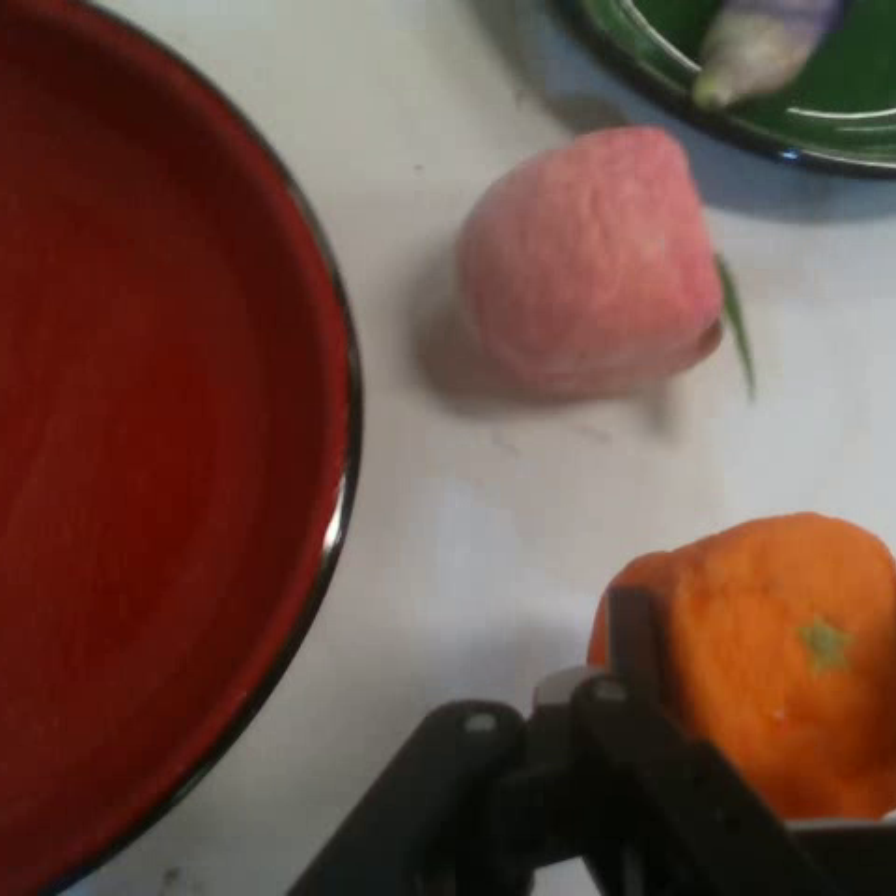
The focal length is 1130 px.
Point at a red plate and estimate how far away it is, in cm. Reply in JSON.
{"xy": [148, 469], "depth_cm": 29.0}
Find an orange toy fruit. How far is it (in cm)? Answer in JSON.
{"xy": [790, 661], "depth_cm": 16.5}
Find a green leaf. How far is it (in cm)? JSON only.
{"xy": [736, 323], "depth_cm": 32.9}
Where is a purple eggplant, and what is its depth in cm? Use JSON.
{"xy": [762, 38], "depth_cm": 32.0}
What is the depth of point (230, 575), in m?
0.283
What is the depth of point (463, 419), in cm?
31.3
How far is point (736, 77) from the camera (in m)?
0.317
